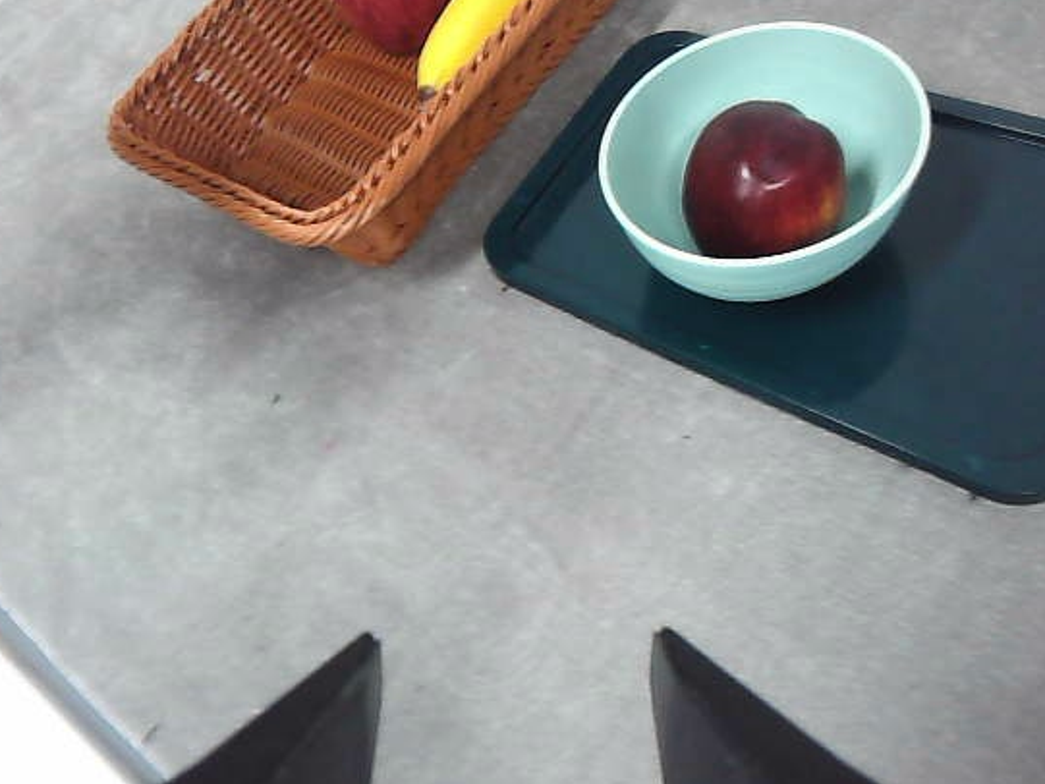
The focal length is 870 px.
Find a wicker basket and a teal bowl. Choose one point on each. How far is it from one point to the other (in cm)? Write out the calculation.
Wicker basket: pixel (313, 138), depth ≈ 48.9 cm
Teal bowl: pixel (763, 279), depth ≈ 31.5 cm
Offset in the image plane ≈ 23.1 cm
Depth offset = 48.9 - 31.5 = 17.4 cm
Distance = sqrt(offset in the image plane^2 + depth offset^2) = sqrt(23.1^2 + 17.4^2) = 28.9 cm
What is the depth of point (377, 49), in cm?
50.0
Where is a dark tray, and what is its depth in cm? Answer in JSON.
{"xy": [962, 356], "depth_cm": 32.7}
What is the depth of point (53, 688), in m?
0.380
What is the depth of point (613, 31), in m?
0.469
